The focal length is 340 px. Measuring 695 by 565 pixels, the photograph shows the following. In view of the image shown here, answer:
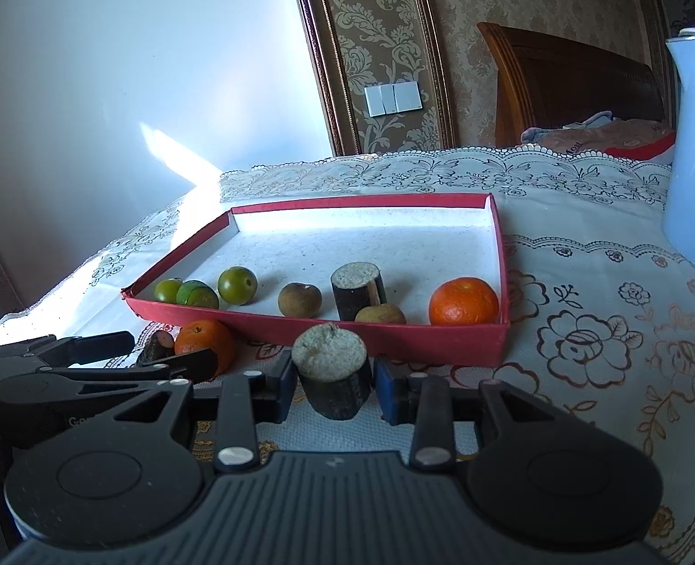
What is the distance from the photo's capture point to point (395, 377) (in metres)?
0.104

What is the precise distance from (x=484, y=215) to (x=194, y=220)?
0.452 m

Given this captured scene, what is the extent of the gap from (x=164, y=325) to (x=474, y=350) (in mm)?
258

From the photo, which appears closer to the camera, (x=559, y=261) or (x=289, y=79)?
(x=559, y=261)

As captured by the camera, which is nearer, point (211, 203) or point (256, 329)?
point (256, 329)

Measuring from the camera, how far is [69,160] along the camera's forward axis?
692mm

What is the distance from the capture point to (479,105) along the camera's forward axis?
101.4cm

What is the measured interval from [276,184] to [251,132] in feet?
1.250

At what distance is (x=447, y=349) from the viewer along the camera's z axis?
0.577 ft

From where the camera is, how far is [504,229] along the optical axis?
0.991 ft

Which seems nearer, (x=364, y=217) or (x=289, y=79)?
(x=364, y=217)

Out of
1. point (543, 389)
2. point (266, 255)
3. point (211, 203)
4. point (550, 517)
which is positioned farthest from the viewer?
point (211, 203)

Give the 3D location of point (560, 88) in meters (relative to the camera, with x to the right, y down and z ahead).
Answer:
(0.850, -0.755, 0.962)

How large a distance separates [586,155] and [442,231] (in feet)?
1.238

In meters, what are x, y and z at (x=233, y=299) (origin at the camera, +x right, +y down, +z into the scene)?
(-0.093, 0.014, 0.266)

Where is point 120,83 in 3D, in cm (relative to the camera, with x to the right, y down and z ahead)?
(-63.2, -56.1, 65.8)

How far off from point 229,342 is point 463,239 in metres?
0.220

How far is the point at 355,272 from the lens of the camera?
0.222 meters

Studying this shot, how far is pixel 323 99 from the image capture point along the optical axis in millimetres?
807

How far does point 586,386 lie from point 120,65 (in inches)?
44.37

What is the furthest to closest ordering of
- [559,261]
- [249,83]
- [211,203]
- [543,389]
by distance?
[249,83] > [211,203] > [559,261] > [543,389]

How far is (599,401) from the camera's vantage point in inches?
5.34

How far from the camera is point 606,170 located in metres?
0.395
